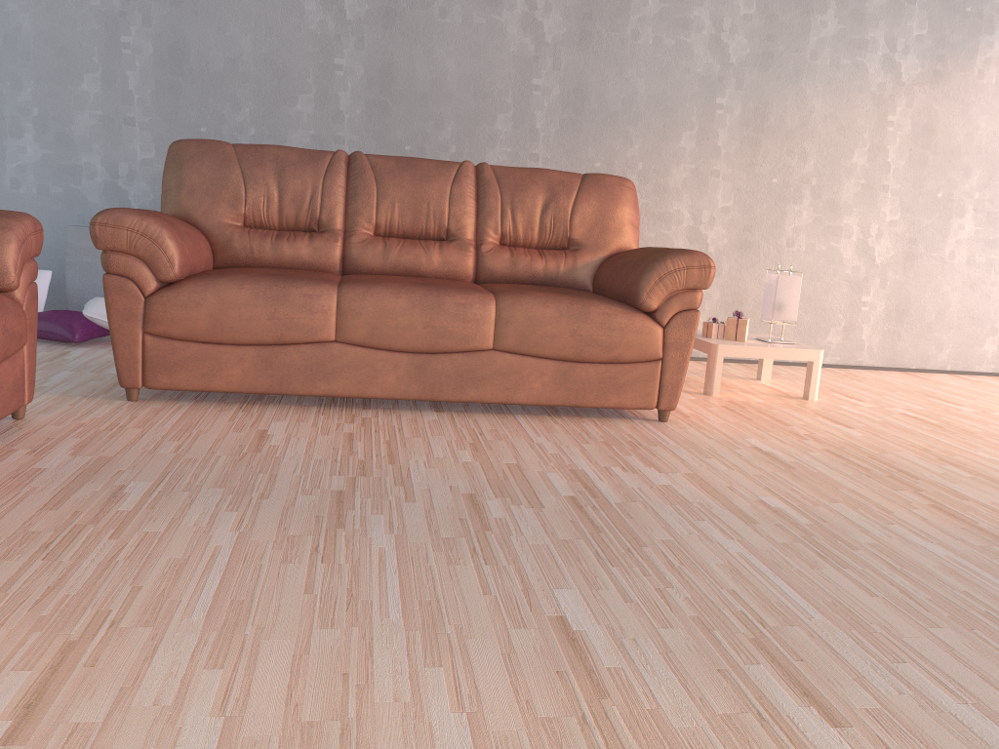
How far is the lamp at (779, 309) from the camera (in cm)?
416.2
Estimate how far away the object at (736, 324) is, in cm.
411.3
